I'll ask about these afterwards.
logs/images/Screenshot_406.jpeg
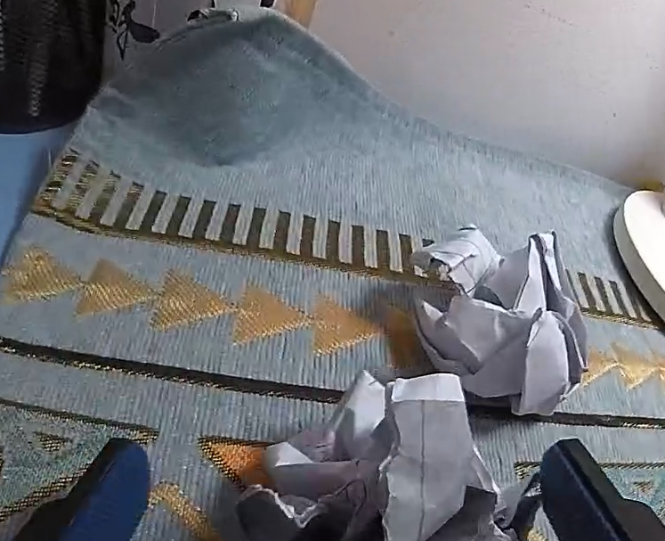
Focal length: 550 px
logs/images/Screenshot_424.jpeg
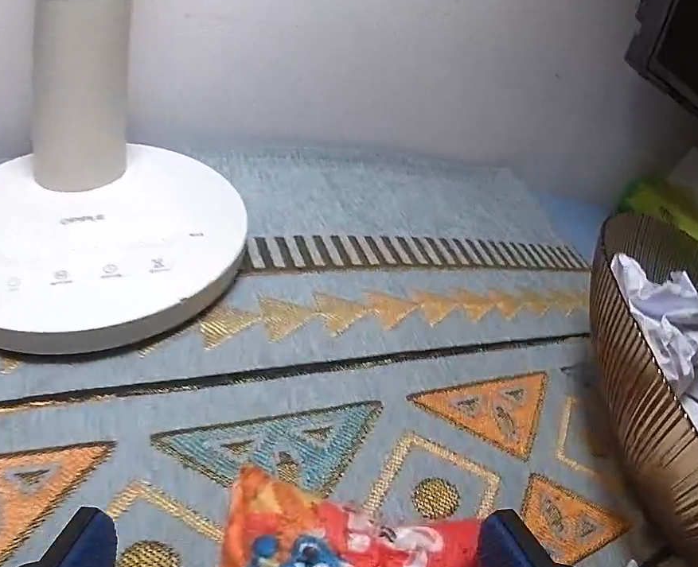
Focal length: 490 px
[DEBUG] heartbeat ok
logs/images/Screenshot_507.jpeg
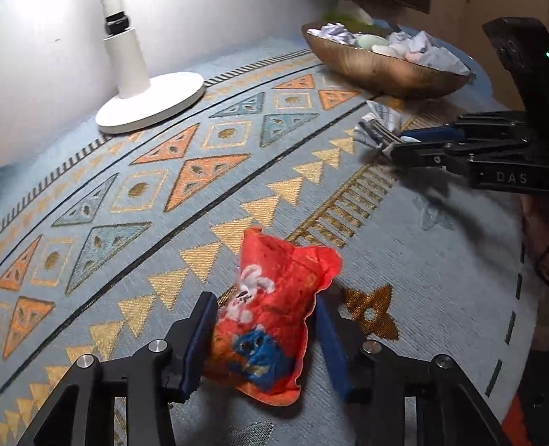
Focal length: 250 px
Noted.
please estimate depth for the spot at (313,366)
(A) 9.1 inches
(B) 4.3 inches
B

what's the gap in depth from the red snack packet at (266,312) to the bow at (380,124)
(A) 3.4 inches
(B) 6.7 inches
A

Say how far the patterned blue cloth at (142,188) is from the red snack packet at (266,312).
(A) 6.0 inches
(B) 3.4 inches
A

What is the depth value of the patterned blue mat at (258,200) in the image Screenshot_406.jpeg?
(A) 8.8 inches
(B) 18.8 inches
A

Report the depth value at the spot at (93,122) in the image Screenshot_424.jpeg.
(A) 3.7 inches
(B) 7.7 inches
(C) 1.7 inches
B

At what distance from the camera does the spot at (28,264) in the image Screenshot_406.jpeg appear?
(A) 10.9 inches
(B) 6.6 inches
B

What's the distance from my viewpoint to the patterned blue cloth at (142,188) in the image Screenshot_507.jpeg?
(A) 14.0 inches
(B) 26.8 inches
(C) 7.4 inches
C

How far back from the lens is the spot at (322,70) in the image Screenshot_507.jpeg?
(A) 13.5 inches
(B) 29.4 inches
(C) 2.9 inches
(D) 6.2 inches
A

